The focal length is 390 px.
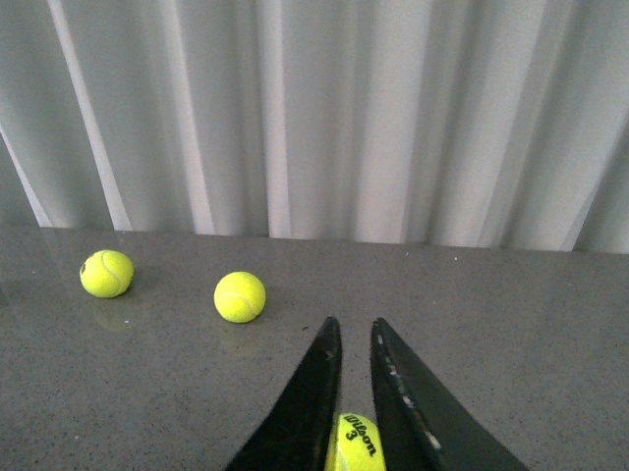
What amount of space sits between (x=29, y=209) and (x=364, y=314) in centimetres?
67.6

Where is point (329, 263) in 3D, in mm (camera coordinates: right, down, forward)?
(25, 39, 662)

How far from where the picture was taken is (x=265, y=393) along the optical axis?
1.426 feet

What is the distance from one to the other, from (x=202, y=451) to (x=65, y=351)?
0.777ft

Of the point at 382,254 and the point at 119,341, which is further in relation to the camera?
the point at 382,254

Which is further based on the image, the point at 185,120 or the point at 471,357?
the point at 185,120

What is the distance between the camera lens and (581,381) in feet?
1.507

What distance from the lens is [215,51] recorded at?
0.572 m

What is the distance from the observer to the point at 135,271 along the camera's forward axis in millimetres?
629

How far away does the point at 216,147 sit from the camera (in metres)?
0.647

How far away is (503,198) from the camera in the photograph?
68.7 cm

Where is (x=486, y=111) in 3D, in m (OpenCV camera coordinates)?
(0.268, -0.201, 0.606)

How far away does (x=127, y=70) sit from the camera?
0.607 metres

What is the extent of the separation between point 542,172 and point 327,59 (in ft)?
1.353

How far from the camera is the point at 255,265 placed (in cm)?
65.1

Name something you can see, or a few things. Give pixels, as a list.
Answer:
- Wilson ball [355, 444]

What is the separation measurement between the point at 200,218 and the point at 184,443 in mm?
430

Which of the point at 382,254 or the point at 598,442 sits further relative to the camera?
the point at 382,254
